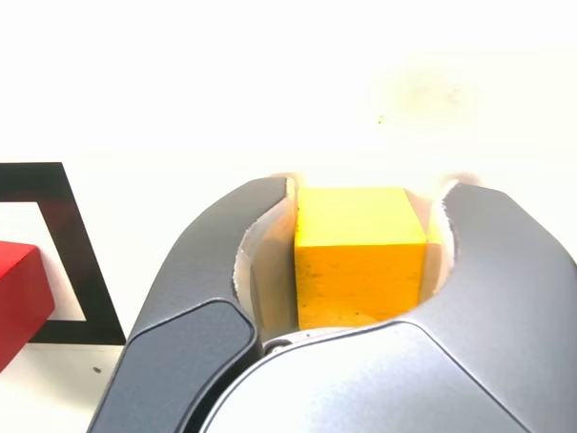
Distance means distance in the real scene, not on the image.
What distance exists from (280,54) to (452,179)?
3.10 inches

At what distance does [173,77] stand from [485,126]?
4.43 inches

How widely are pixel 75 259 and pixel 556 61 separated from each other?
20.8 centimetres

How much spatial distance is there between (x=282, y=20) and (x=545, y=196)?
11.8cm

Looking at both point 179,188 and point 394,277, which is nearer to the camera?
point 394,277

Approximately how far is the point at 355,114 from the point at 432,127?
0.028m

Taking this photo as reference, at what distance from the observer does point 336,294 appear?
0.117 metres

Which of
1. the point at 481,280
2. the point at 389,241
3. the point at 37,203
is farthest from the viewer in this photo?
the point at 37,203

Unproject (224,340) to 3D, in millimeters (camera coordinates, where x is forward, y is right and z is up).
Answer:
(67, -11, -22)

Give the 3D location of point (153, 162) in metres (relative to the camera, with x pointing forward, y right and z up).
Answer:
(0.148, -0.054, 0.021)

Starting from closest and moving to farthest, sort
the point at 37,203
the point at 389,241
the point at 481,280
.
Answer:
the point at 481,280, the point at 389,241, the point at 37,203

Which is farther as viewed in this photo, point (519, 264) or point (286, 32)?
point (286, 32)

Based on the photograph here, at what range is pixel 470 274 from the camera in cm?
7.0

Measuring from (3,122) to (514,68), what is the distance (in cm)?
18.7

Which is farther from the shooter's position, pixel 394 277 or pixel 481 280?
pixel 394 277

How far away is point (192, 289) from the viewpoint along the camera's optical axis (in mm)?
78

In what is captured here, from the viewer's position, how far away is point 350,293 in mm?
117

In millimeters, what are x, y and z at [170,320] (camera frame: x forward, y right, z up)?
(72, -23, -20)

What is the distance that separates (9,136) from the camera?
0.147 m

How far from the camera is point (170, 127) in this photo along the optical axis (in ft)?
0.460

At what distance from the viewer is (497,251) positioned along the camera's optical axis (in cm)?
7.5

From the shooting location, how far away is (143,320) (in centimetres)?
7.2

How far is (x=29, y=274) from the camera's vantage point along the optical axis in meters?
0.168
